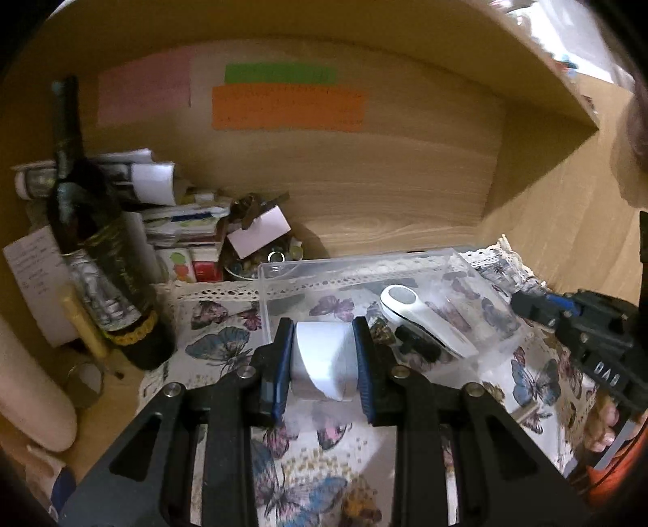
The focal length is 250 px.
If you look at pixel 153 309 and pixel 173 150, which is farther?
pixel 173 150

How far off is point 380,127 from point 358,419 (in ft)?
1.193

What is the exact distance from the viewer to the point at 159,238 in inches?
7.94

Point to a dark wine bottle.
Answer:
(101, 260)

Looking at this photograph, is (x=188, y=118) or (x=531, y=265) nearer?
(x=188, y=118)

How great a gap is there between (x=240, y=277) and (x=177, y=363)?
0.411 ft

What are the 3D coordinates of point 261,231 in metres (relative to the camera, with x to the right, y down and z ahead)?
(-0.073, -0.036, 0.286)

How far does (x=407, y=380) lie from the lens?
69 mm

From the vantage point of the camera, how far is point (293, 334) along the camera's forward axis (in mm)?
109

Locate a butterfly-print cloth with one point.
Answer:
(219, 349)

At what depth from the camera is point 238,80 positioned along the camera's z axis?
0.234m

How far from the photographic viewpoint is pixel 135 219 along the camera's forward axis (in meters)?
0.174

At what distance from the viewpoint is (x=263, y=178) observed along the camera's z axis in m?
0.322

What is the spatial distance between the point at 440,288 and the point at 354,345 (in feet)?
0.980

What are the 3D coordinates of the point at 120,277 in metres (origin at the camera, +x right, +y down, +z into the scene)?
(-0.167, 0.013, 0.154)

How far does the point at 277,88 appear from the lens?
25.5 centimetres

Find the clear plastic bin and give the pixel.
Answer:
(365, 270)

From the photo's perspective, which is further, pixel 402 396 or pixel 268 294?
pixel 268 294

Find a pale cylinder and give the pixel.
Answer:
[24, 385]

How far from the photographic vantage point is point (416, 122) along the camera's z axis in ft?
1.063

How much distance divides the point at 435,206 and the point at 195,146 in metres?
0.412
